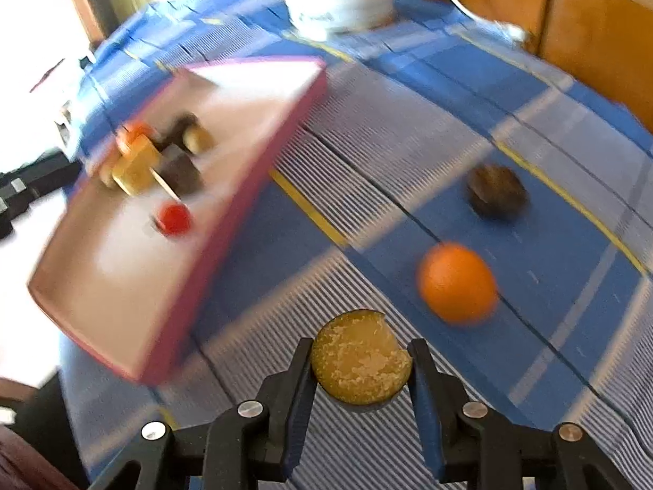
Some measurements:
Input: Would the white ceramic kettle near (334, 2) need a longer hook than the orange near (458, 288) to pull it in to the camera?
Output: Yes.
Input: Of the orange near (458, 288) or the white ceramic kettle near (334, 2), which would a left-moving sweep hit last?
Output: The white ceramic kettle.
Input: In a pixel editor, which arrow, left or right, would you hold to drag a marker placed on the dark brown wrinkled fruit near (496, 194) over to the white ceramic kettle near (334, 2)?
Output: Left.
